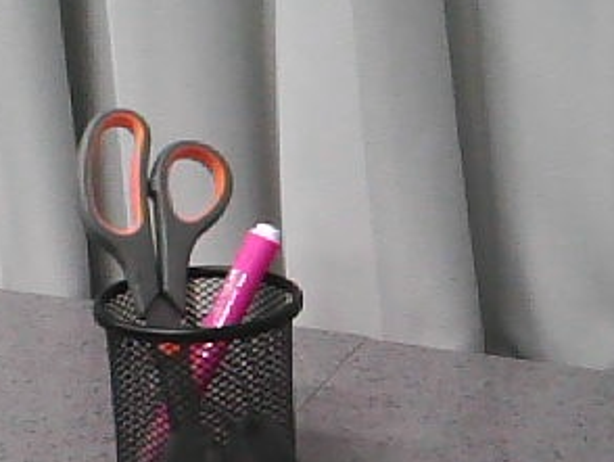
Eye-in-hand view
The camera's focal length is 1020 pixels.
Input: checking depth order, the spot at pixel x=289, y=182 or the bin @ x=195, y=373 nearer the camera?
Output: The bin @ x=195, y=373, by the look of it.
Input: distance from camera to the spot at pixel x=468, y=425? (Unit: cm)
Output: The depth is 53.1cm.
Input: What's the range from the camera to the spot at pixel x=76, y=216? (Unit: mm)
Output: I'd say 739mm.
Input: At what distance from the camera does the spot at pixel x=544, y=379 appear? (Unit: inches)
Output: About 23.2in from the camera.
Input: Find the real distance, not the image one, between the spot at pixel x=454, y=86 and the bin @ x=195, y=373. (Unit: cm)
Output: About 29.4cm apart.
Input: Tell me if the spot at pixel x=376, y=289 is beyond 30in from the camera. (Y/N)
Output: N
